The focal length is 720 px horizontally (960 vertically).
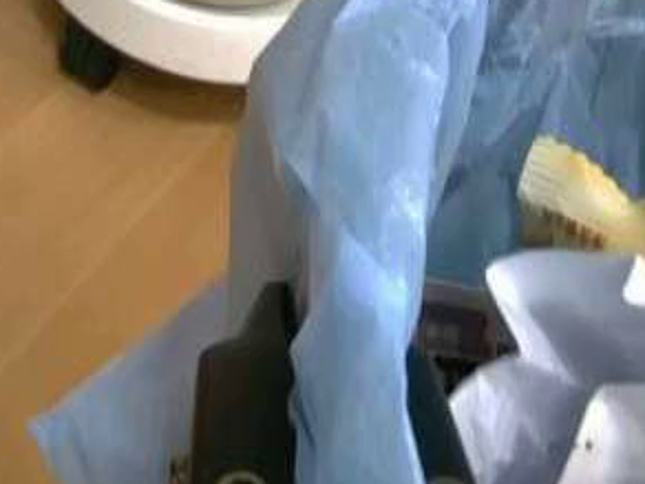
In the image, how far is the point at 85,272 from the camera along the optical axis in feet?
1.952

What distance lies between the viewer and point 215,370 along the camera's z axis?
11.0 centimetres

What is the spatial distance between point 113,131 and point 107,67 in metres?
0.053

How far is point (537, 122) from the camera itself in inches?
7.57

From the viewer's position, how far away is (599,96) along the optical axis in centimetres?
19.1

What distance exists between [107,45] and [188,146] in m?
0.108

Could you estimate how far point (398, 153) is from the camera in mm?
102

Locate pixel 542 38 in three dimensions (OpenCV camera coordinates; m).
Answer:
(0.052, -0.036, 0.181)

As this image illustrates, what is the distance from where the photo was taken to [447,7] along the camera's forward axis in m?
0.115

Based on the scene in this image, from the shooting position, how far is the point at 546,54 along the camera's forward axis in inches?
7.24

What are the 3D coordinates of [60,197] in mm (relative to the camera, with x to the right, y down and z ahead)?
(-236, -30, 629)

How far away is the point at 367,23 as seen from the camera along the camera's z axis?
0.109 m

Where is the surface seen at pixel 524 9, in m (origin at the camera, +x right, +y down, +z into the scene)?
(0.046, -0.040, 0.175)

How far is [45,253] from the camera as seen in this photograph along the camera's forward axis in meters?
0.596
